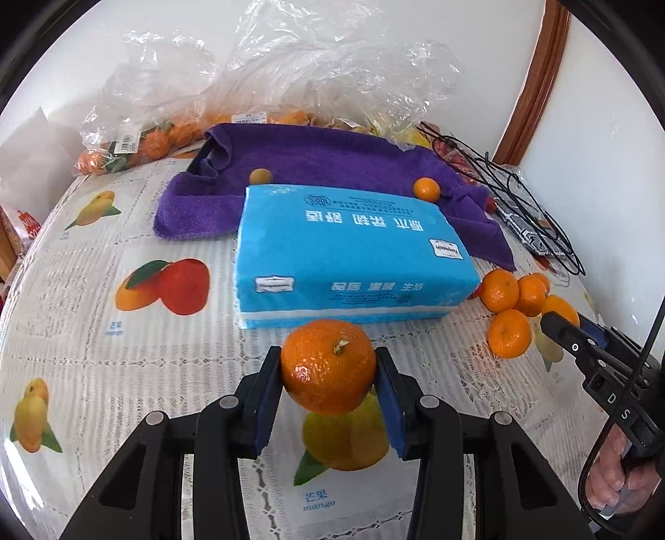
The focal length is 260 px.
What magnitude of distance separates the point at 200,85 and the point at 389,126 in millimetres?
244

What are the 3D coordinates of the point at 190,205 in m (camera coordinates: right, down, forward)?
(-0.109, -0.065, 0.174)

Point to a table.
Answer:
(83, 290)

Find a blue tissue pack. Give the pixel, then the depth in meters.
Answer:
[349, 254], 0.135 meters

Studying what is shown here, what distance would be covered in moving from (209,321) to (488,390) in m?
0.211

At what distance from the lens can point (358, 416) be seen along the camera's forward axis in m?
0.137

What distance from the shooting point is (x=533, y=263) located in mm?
282

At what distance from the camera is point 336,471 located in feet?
0.369

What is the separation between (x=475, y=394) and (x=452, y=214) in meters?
0.227

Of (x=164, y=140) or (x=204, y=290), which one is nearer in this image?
(x=204, y=290)

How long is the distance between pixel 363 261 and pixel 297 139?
11.11 inches

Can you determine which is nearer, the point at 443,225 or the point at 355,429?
the point at 355,429

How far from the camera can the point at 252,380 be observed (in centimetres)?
8.5

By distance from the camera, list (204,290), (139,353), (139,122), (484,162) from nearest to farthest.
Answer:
(139,353) → (204,290) → (139,122) → (484,162)

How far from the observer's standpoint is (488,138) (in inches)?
19.94

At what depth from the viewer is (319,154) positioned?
1.081 feet

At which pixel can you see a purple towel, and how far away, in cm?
[332, 166], 30.9 cm

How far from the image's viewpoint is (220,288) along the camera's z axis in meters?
0.174

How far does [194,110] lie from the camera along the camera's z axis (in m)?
0.264

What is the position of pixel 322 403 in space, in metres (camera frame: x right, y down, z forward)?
(-0.002, 0.046, 0.094)
